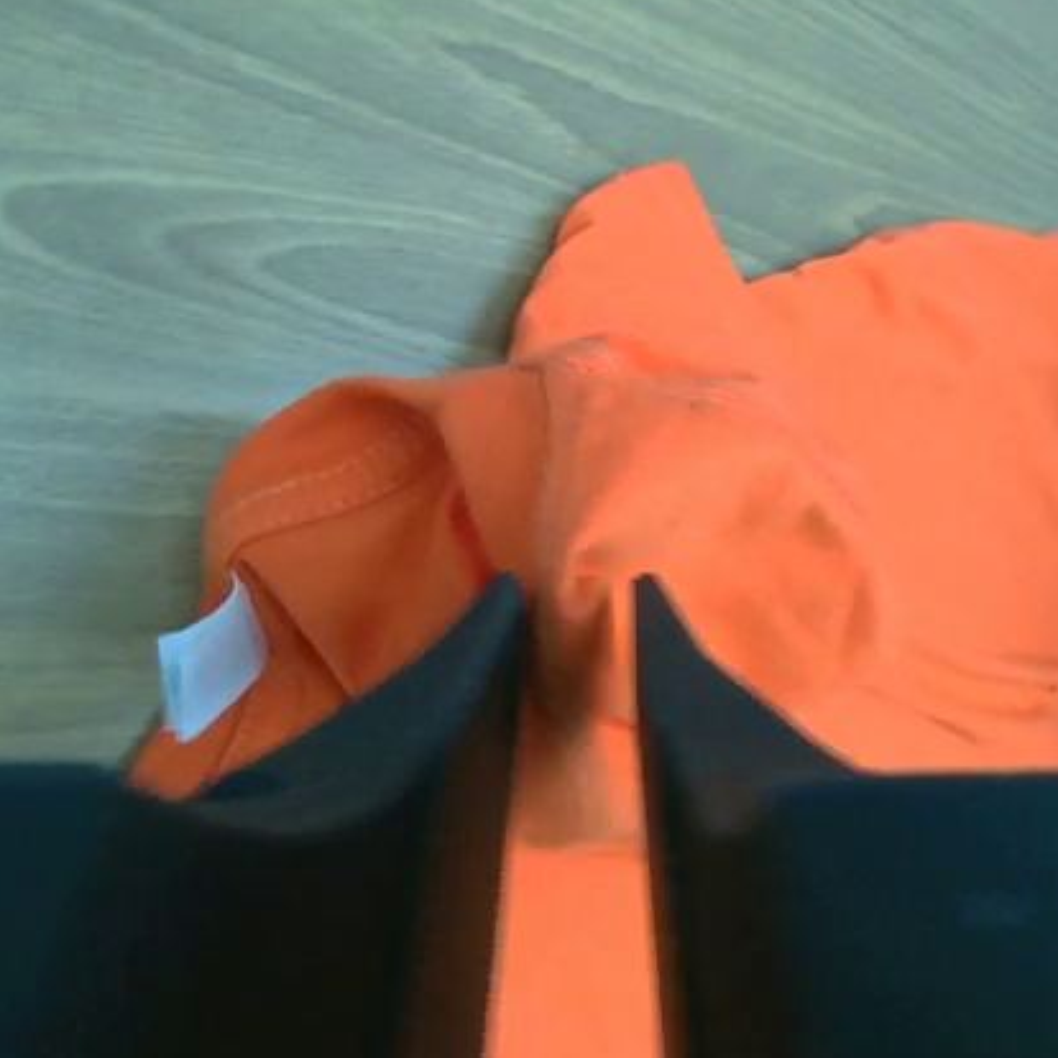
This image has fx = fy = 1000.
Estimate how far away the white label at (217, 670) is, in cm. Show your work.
True size ≈ 1.9 cm
Edge pixels: (185, 630), (238, 695)
Apparent size = sqrt((238 - 185)^2 + (695 - 630)^2) = 84 px
Distance from the camera = focal length * true size / apparent size = 1000 * 1.9 / 84 = 22.6 cm
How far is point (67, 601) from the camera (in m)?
0.215
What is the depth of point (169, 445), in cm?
23.1
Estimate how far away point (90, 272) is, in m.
0.223
